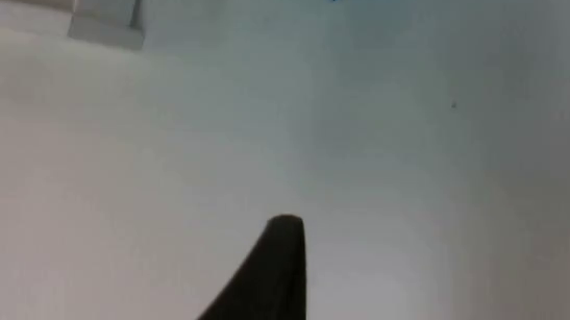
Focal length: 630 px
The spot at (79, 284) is zero centimetres above the table.
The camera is thirty-three centimetres above the table.
